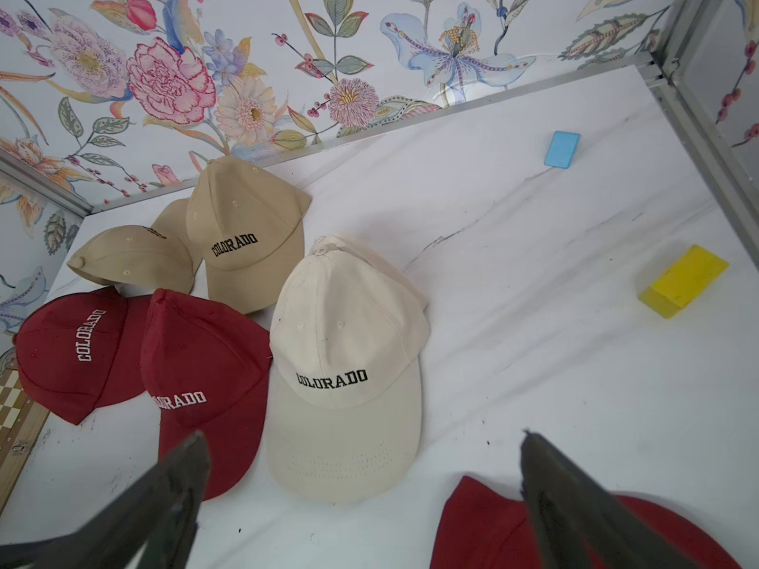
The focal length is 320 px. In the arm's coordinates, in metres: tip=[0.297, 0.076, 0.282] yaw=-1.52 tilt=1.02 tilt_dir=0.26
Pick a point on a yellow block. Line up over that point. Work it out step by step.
Yellow block: pixel (697, 267)
Where the gripper would land: (449, 464)
Gap right in the picture ~ 0.246 m
Gap up in the picture ~ 0.150 m
Picture right, in the arm's axes = (cos(yaw), sin(yaw)) = (cos(-1.52), sin(-1.52)) = (0.051, -0.999)
Picture up, in the arm's axes = (-sin(yaw), cos(yaw)) = (0.999, 0.051)
Move = gap right * picture right + gap up * picture up = 0.246 * (0.051, -0.999) + 0.150 * (0.999, 0.051) = (0.162, -0.238) m
New position = tip + move = (0.297, 0.076) + (0.162, -0.238) = (0.459, -0.162) m
Distance to move = sqrt(0.162**2 + (-0.238)**2) = 0.288 m
Lined up to begin with (within 0.02 m)? 0.288 >= 0.02, so no
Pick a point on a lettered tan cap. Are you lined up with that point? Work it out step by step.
Lettered tan cap: pixel (245, 210)
Where the gripper would land: (449, 464)
Gap right in the picture ~ -0.248 m
Gap up in the picture ~ 0.301 m
Picture right, in the arm's axes = (cos(yaw), sin(yaw)) = (cos(-1.52), sin(-1.52)) = (0.051, -0.999)
Picture up, in the arm's axes = (-sin(yaw), cos(yaw)) = (0.999, 0.051)
Move = gap right * picture right + gap up * picture up = -0.248 * (0.051, -0.999) + 0.301 * (0.999, 0.051) = (0.288, 0.263) m
New position = tip + move = (0.297, 0.076) + (0.288, 0.263) = (0.585, 0.339) m
Distance to move = sqrt(0.288**2 + 0.263**2) = 0.390 m
Lined up (within 0.02 m)? 0.390 >= 0.02, so no
